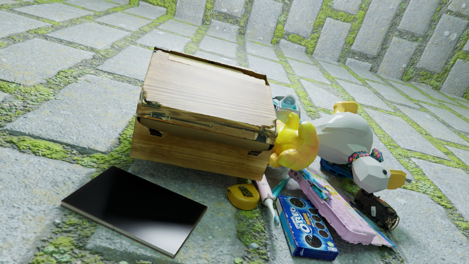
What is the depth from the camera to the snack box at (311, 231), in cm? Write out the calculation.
Edge pixels: (279, 194), (334, 260)
True size parallel to the image plane: about 16.4 cm
Size in the image = sqrt((334 - 279)^2 + (260 - 194)^2) = 86 px
Focal length: about 340 px
Depth = focal length * true size / size in the image = 340 * 16.4 / 86 = 64.8 cm
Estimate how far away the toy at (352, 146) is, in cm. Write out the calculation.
Edge pixels: (335, 103), (395, 189)
True size parallel to the image plane: about 25.8 cm
Size in the image = sqrt((395 - 335)^2 + (189 - 103)^2) = 105 px
Depth = focal length * true size / size in the image = 340 * 25.8 / 105 = 83.5 cm
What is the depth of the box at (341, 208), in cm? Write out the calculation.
Edge pixels: (290, 169), (373, 244)
True size parallel to the image plane: about 24.3 cm
Size in the image = sqrt((373 - 290)^2 + (244 - 169)^2) = 112 px
Depth = focal length * true size / size in the image = 340 * 24.3 / 112 = 73.8 cm
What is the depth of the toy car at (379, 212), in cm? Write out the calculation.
Edge pixels: (356, 192), (397, 226)
True size parallel to the image plane: about 12.0 cm
Size in the image = sqrt((397 - 356)^2 + (226 - 192)^2) = 53 px
Depth = focal length * true size / size in the image = 340 * 12.0 / 53 = 77.0 cm
